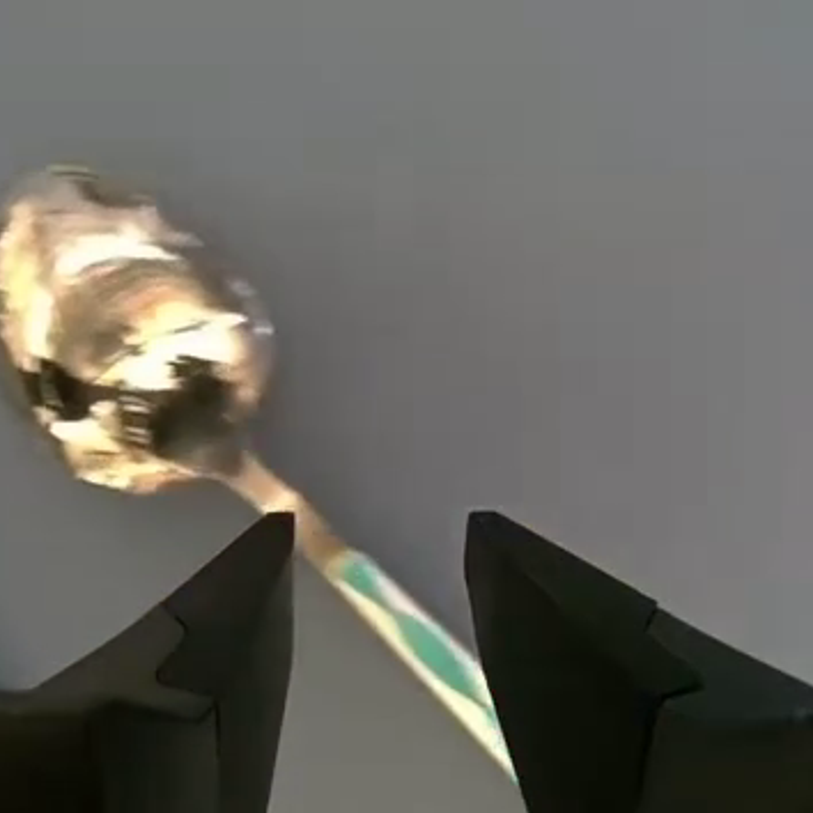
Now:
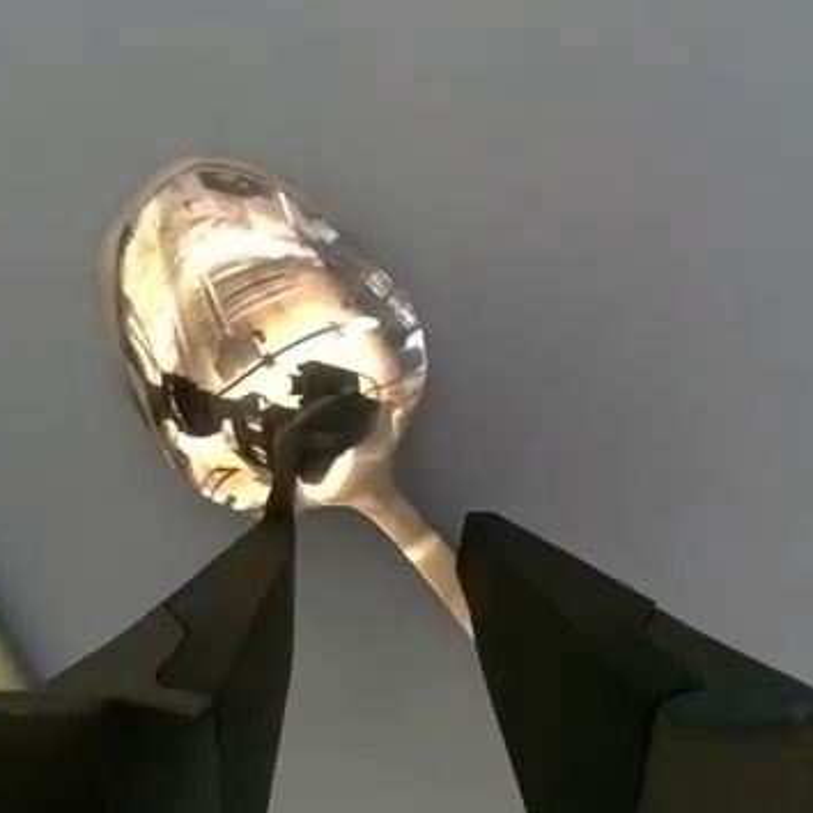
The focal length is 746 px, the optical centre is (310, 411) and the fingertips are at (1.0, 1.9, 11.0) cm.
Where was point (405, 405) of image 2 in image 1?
[256, 385]
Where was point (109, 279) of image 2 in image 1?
out of view
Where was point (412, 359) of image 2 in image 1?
[261, 344]
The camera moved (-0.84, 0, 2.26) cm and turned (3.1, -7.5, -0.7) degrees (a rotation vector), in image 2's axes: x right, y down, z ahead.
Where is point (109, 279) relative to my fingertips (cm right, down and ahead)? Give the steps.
Match in image 1: out of view, so can't triangulate
Estimated depth ≈ 11.9 cm
Right of the camera = (x − centre x) × depth / focal length = (109 − 310) × 11.9 / 746 = -3.2 cm
Down from the camera = (y − centre y) × depth / focal length = (279 − 411) × 11.9 / 746 = -2.1 cm
From the fingertips = (right, down, depth) − fingertips = (-3.2, -2.1, 11.9) − (1.0, 1.9, 11.0) = (-4.2, -4.0, 0.9) cm
If I closed now, would that point be between the fingertips? no
